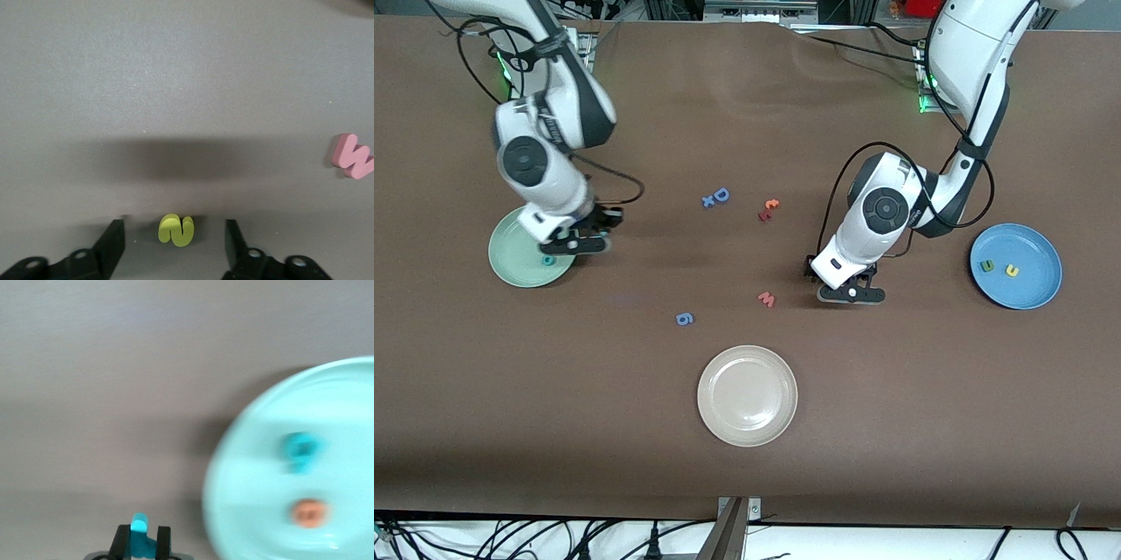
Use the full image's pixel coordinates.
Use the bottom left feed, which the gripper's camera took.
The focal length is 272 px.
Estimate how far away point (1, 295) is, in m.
0.190
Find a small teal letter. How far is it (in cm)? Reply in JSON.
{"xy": [141, 535], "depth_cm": 14.7}
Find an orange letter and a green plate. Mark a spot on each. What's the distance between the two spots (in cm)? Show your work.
Orange letter: at (307, 514), depth ≈ 22.1 cm
Green plate: at (252, 554), depth ≈ 23.0 cm
Offset in the image plane ≈ 5.6 cm
Depth offset = 23.0 - 22.1 = 0.9 cm
Distance = √(offset in the image plane² + depth offset²) = √(5.6² + 0.9²) = 5.7 cm
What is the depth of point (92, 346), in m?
0.198
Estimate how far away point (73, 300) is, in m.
0.189
